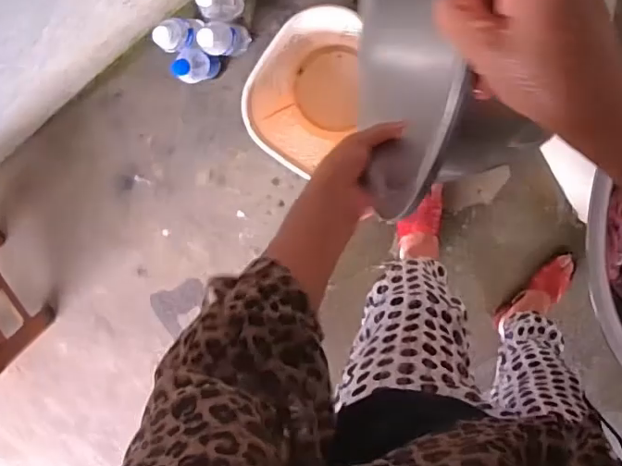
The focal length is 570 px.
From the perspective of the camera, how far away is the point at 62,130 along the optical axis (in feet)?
4.149

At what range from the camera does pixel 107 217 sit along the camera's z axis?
132.2 centimetres

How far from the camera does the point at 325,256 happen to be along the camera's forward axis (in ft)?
1.645

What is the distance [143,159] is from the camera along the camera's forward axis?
1261 mm

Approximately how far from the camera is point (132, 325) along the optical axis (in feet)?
4.608

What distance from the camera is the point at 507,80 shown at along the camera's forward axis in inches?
9.39

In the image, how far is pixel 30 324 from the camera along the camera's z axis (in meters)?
1.363
